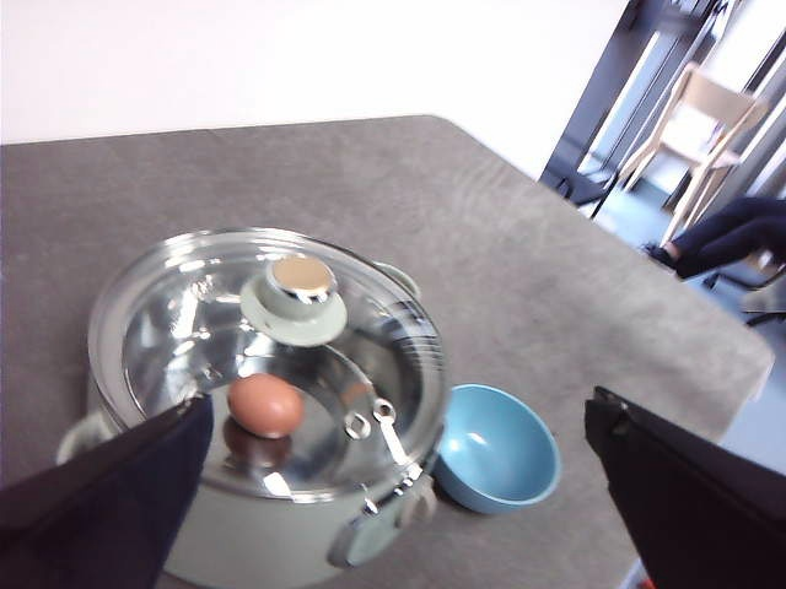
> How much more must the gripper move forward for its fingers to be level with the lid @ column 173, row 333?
Approx. 260 mm
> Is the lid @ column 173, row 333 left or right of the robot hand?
Left
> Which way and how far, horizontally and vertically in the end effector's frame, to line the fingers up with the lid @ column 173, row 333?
Left 168 mm / down 98 mm
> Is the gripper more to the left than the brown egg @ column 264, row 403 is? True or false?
False
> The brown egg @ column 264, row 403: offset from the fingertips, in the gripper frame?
Left 101 mm / down 146 mm / forward 241 mm
